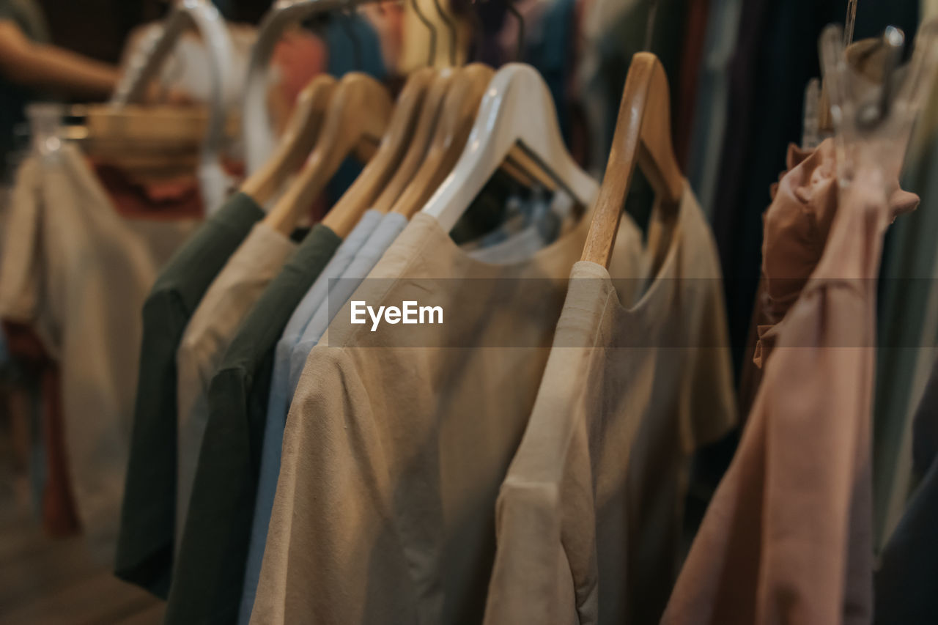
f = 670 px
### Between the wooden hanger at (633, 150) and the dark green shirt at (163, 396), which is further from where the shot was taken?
dark green shirt

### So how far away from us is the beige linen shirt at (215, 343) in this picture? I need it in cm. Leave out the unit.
53.1

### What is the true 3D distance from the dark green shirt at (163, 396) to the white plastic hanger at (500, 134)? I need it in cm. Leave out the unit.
35.2

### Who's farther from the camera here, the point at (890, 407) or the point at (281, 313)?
point at (890, 407)

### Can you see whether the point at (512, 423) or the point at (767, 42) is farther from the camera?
point at (767, 42)

